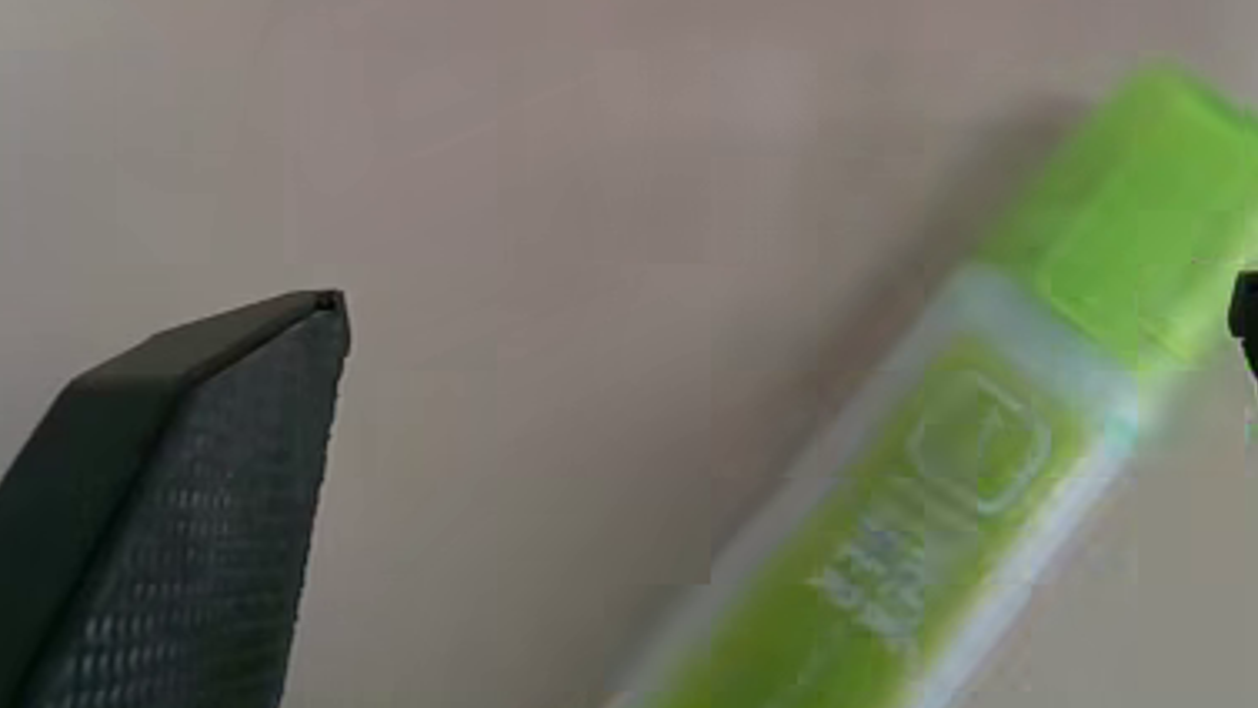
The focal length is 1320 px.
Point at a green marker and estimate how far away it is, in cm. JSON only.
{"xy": [912, 529], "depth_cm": 13.2}
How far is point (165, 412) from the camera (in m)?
0.073
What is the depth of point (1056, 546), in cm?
13.7
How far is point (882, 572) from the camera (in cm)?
13.1
